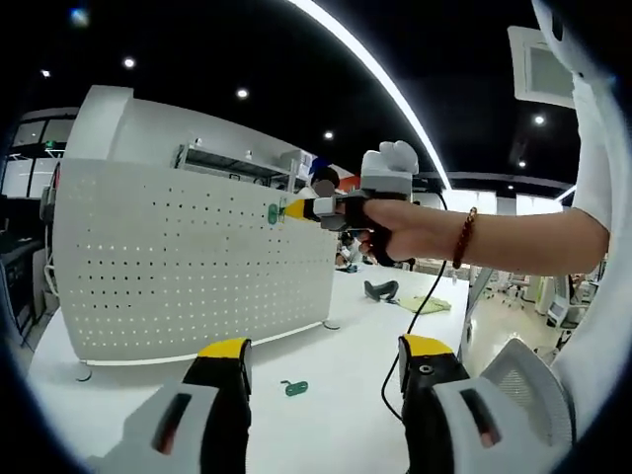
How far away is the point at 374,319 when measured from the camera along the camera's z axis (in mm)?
691

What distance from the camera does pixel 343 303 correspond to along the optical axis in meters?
0.85

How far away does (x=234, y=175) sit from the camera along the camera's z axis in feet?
8.87

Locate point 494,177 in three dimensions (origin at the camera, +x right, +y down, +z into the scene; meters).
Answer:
(4.179, -1.556, 3.572)

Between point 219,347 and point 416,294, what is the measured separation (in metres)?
1.14

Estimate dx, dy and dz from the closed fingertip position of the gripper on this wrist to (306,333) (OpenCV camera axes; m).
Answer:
(-0.038, 0.207, 0.423)

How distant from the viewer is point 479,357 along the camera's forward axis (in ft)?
4.76

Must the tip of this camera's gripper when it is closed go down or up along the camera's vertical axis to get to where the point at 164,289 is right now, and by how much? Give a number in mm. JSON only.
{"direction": "down", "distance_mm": 35}

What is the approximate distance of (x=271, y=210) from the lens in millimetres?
450

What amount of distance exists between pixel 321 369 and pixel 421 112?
342.0 centimetres

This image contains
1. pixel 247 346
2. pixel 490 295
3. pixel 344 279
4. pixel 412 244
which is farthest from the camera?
pixel 490 295

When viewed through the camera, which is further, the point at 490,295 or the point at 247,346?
the point at 490,295

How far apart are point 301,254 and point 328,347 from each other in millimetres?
250

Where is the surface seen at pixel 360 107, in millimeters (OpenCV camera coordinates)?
(607, -2054, 2676)

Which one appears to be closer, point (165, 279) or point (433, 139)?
point (165, 279)

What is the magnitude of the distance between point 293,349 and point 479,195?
613.3cm

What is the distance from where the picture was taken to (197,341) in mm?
339

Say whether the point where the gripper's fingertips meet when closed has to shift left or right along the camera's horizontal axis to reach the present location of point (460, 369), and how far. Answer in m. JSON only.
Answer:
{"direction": "right", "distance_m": 0.062}

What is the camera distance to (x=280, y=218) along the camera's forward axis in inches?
18.60

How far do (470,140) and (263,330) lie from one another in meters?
4.24

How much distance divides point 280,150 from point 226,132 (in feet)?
3.45

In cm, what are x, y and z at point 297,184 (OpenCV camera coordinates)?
(-36.2, -88.8, 313.3)

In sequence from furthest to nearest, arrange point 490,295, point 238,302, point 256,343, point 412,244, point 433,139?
point 490,295 → point 433,139 → point 256,343 → point 238,302 → point 412,244

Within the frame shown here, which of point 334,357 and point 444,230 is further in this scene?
point 334,357

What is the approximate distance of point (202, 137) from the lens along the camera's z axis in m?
2.25

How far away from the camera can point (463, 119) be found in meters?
2.31

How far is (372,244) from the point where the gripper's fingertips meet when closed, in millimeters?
160
